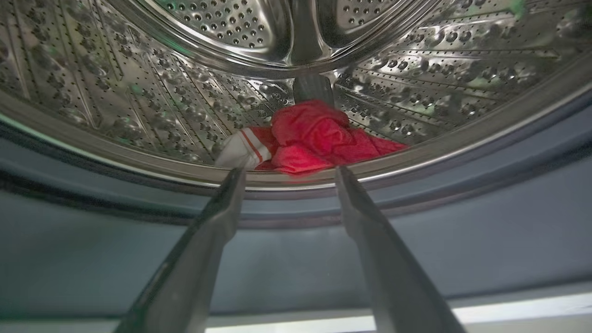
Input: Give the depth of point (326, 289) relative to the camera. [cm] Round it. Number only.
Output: 14
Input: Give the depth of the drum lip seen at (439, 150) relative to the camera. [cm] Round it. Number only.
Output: 18
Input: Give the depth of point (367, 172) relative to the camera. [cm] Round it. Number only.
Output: 18
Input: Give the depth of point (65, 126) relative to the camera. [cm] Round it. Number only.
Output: 12
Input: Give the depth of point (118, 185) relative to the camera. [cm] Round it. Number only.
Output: 13
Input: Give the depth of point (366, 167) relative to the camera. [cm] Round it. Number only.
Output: 18
